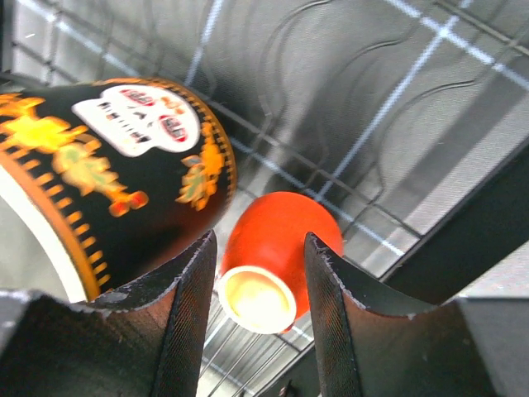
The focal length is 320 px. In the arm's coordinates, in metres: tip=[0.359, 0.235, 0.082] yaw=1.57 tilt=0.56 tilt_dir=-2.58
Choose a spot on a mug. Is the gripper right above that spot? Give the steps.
Mug: pixel (118, 173)
Spot straight below the gripper: (266, 228)
Gap right in the image ≈ -0.037 m
Gap up in the image ≈ 0.040 m
Image right, in the arm's axes = (cos(yaw), sin(yaw)) = (cos(1.57), sin(1.57)) = (0.001, 1.000)
Image up, in the arm's axes = (-sin(yaw), cos(yaw)) = (-1.000, 0.001)
Move = gap right · image right + gap up · image up = -0.037 · (0.001, 1.000) + 0.040 · (-1.000, 0.001) = (-0.040, -0.037) m
Goal = tip + move = (0.359, 0.235) + (-0.040, -0.037) = (0.319, 0.198) m
Length of the move = √((-0.040)² + (-0.037)²) = 0.054 m
Lined up (within 0.02 m)? 0.054 ≥ 0.02, so no
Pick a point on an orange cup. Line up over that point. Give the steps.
Orange cup: pixel (261, 287)
Spot straight below the gripper: (266, 228)
Gap right in the image ≈ 0.004 m
Gap up in the image ≈ -0.021 m
Image right, in the arm's axes = (cos(yaw), sin(yaw)) = (cos(1.57), sin(1.57)) = (0.001, 1.000)
Image up, in the arm's axes = (-sin(yaw), cos(yaw)) = (-1.000, 0.001)
Move = gap right · image right + gap up · image up = 0.004 · (0.001, 1.000) + (-0.021) · (-1.000, 0.001) = (0.021, 0.004) m
Goal = tip + move = (0.359, 0.235) + (0.021, 0.004) = (0.380, 0.239) m
Length of the move = √(0.021² + 0.004²) = 0.021 m
Lined up to begin with (within 0.02 m)? 0.021 ≥ 0.02, so no
